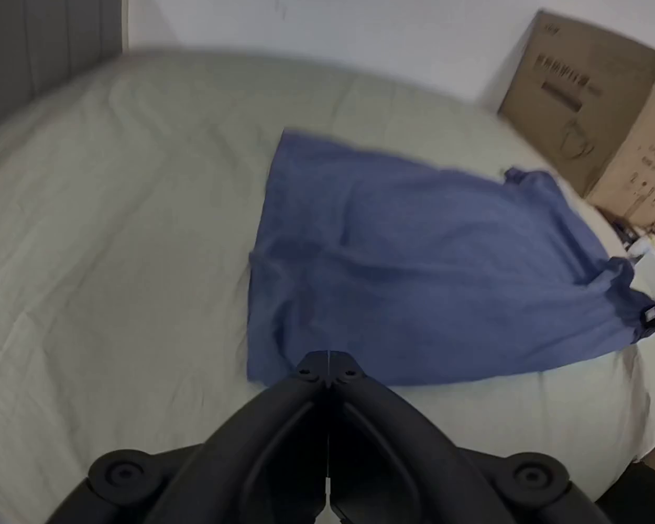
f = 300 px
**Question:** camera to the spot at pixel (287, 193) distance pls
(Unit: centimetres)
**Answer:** Looks like 34.3 centimetres.

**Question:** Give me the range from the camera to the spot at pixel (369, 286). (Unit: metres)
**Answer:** The spot at pixel (369, 286) sits about 0.282 metres away.

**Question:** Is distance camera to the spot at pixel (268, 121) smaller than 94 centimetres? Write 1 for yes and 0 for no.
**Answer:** 1

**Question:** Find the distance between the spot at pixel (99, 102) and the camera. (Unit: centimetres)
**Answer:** About 42.0 centimetres from the camera.

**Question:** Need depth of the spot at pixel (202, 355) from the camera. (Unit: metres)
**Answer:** Depth: 0.208 metres.

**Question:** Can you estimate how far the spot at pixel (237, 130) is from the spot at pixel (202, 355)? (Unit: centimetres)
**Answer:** 35.5 centimetres

